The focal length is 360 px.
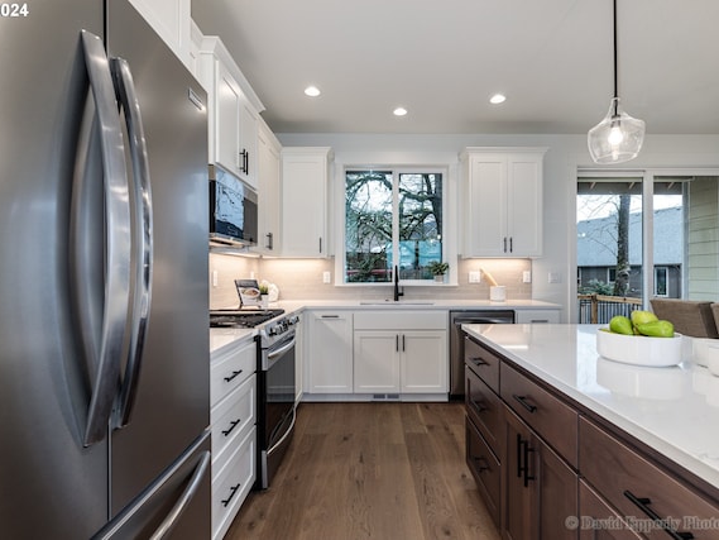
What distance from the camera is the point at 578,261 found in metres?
3.87

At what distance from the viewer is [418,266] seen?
13.0 feet

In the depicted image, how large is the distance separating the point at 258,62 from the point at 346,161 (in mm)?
1419

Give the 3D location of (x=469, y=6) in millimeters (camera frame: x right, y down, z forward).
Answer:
(624, -1483, 1993)

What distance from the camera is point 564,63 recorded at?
256 centimetres

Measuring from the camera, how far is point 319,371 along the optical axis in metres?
3.33

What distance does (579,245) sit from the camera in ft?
12.7

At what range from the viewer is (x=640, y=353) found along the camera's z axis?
1.07 m

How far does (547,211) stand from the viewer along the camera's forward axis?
382 cm

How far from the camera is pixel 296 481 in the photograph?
2.11 metres

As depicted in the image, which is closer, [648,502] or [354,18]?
[648,502]

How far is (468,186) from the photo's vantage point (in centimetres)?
365

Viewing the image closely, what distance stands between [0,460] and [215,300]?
7.63 ft

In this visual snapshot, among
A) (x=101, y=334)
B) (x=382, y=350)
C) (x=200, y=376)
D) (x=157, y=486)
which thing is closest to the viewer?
(x=101, y=334)

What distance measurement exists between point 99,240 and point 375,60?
2.45m

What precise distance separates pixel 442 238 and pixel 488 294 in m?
0.79

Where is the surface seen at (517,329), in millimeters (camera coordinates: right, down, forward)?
(868, 325, 1922)

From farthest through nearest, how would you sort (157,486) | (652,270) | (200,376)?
1. (652,270)
2. (200,376)
3. (157,486)

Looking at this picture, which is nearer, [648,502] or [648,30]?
[648,502]

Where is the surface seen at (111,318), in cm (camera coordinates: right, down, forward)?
(-41, 8, 62)

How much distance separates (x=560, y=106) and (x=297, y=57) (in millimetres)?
2378

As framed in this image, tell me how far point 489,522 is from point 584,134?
12.7ft

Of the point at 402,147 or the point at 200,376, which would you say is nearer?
the point at 200,376
